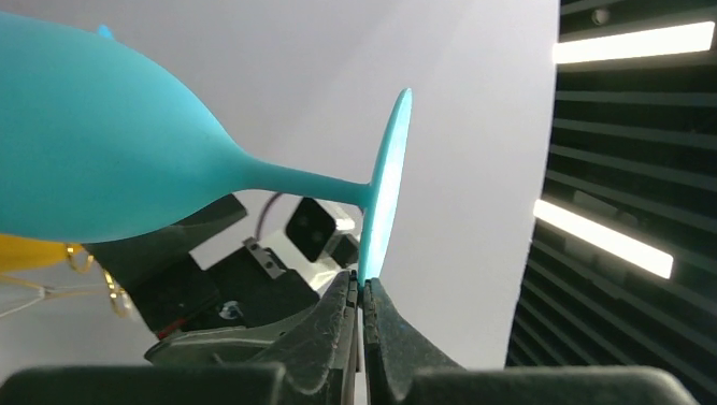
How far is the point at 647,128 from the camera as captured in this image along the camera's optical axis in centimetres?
216.3

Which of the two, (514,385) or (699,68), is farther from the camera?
(699,68)

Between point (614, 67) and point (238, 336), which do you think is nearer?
point (238, 336)

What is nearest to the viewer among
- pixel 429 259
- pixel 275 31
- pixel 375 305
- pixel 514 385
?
pixel 514 385

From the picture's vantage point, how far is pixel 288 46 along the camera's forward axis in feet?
2.321

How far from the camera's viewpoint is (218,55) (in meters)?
0.716

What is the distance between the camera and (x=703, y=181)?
1.890 metres

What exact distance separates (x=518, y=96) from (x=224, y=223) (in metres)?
0.587

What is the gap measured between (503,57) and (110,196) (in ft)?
2.327

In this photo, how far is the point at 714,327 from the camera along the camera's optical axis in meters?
1.866

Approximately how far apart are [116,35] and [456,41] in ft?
1.668

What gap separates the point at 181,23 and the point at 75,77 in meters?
0.623

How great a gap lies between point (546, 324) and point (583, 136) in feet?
3.739

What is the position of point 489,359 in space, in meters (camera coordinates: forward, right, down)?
(0.915, 0.264, 0.316)

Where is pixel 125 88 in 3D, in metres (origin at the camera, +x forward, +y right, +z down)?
(0.152, -0.075, -0.037)

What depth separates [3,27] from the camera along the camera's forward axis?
0.152 m

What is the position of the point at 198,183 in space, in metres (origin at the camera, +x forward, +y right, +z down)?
(0.160, -0.055, -0.006)

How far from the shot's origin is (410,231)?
0.810 metres

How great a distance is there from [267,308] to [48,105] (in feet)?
0.652

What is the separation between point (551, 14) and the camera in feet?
2.439

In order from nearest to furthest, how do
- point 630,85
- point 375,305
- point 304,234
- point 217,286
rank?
point 375,305
point 217,286
point 304,234
point 630,85

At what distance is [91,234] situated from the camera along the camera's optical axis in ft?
0.528

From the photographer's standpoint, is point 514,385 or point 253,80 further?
point 253,80
